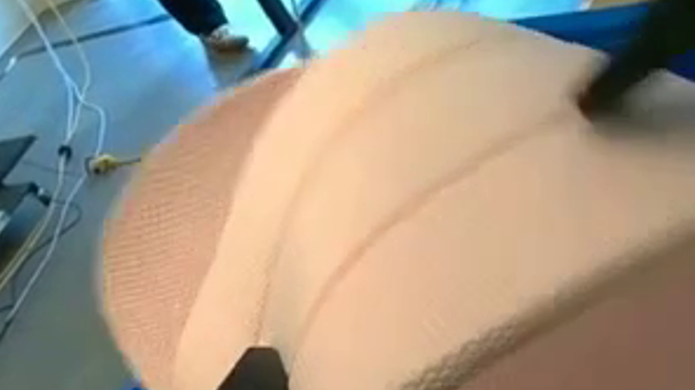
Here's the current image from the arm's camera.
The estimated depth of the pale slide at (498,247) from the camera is 0.09 m.
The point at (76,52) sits 4.29 m from the camera.
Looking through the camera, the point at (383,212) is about 0.10 m away.
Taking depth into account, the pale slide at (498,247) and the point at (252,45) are 3.18 m apart.
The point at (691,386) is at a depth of 0.14 m.
